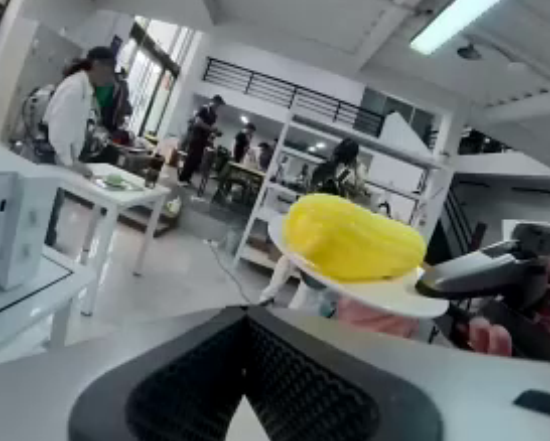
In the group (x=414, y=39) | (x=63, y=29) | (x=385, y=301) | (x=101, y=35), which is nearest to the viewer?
(x=385, y=301)

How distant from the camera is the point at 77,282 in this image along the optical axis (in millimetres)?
669

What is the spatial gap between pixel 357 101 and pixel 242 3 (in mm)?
2494

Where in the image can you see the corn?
(353,240)

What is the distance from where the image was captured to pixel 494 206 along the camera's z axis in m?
4.526

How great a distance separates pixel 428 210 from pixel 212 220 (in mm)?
2801

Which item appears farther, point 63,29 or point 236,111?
point 236,111

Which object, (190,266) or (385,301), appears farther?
(190,266)

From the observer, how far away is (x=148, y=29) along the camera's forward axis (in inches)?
160.12

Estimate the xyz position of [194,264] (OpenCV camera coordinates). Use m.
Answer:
(-0.831, 0.479, 3.147)

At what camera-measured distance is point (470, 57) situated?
6.641ft

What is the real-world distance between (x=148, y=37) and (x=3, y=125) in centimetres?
282.0

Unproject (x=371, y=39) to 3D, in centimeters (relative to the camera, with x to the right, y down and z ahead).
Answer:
(107.8, -187.7, 283.3)

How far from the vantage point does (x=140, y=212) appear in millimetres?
3586

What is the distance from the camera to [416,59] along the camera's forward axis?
3132 millimetres

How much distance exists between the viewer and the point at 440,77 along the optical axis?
339.3 centimetres

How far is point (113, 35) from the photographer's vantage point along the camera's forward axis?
12.728 feet

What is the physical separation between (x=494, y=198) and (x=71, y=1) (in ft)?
23.281
